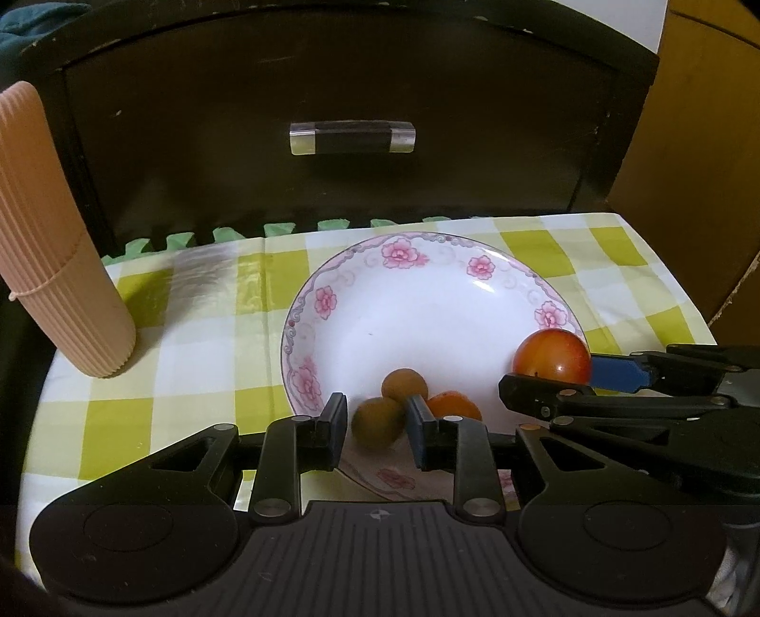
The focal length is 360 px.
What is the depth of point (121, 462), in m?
0.16
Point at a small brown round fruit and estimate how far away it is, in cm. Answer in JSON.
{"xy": [402, 384], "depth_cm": 17.7}
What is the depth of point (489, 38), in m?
0.18
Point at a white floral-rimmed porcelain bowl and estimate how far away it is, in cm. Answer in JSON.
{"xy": [447, 307], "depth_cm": 23.7}
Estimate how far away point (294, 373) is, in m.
0.17
